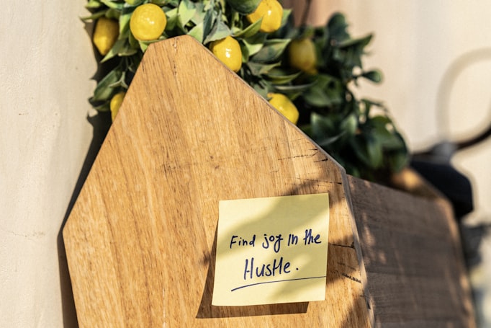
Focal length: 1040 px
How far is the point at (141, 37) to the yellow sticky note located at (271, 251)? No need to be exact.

184 mm.

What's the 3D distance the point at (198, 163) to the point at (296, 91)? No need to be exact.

154 mm.

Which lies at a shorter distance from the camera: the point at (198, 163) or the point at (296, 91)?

The point at (198, 163).

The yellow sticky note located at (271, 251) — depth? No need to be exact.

690 mm.

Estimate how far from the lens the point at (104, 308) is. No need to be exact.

729 mm.

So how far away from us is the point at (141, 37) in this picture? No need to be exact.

740 mm.

